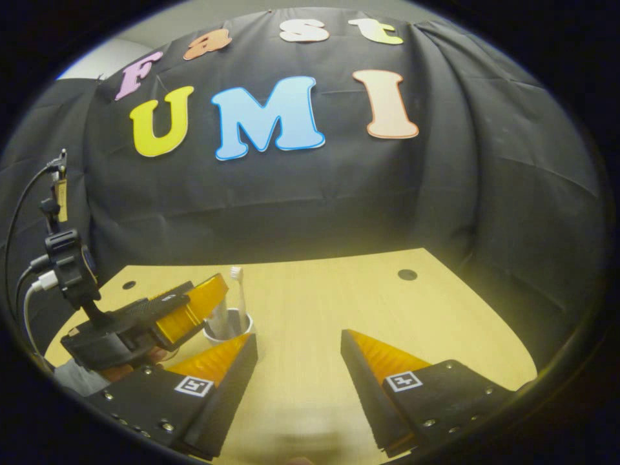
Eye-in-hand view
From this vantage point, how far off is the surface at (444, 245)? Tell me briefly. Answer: Estimated at 26.1 inches.
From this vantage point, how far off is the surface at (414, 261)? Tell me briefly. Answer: Estimated at 22.3 inches.
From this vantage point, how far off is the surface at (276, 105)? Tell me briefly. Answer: Estimated at 21.7 inches.
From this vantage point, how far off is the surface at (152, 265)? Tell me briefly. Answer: Estimated at 28.0 inches.
